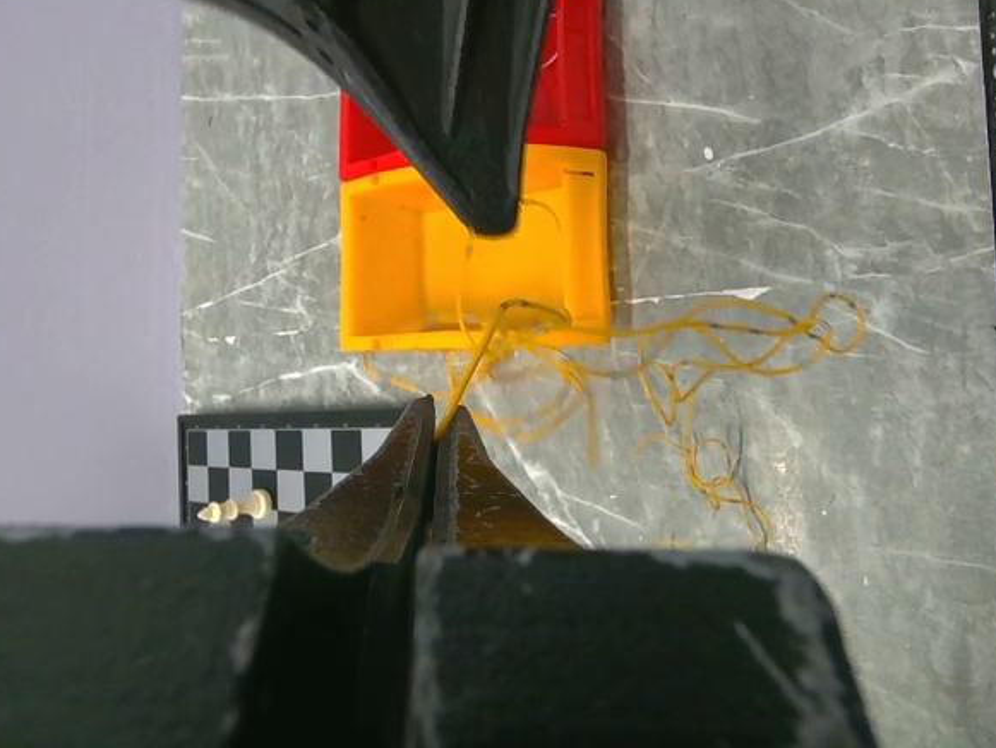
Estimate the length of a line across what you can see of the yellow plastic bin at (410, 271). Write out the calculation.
Physical size ≈ 18.2 cm
Edge pixels: (344, 252), (608, 244)
Apparent size = √((608 - 344)² + (252 - 244)²) = 264 px
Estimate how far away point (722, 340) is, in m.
0.395
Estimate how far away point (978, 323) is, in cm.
32.4
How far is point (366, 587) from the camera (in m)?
0.048
